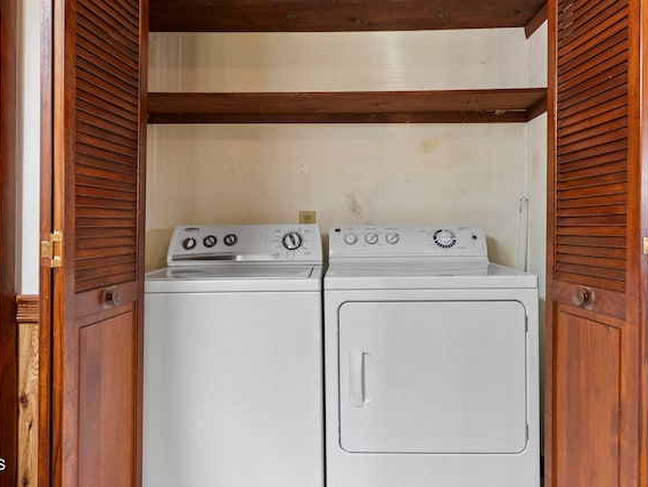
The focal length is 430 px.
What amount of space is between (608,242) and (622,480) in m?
0.54

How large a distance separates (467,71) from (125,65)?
5.00ft

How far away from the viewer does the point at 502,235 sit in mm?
2067

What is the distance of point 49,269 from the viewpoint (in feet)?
3.19

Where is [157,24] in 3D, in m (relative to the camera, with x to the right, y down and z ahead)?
(-0.76, -1.00, 2.00)

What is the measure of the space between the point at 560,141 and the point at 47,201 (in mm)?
1286

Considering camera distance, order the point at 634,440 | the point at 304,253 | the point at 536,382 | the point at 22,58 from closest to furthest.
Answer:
the point at 634,440 < the point at 22,58 < the point at 536,382 < the point at 304,253

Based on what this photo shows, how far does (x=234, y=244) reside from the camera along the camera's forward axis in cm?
190

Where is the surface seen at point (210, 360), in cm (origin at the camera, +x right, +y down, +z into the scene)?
(-37, 39, 144)

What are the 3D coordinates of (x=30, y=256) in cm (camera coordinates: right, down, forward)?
(-81, 3, 121)

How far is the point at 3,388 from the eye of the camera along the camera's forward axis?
118 cm

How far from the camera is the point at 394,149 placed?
2.08m

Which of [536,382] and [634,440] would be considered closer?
[634,440]

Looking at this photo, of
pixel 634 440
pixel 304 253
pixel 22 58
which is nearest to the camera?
pixel 634 440

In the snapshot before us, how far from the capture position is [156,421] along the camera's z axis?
1.45 metres

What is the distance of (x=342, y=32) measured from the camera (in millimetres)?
2069

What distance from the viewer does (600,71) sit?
103 cm

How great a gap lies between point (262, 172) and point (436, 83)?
3.07 ft

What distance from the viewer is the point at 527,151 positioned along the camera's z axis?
202cm

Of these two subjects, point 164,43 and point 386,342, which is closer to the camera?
point 386,342

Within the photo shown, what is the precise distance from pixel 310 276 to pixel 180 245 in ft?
2.35

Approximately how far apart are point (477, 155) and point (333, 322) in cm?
116

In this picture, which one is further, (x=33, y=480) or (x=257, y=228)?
(x=257, y=228)
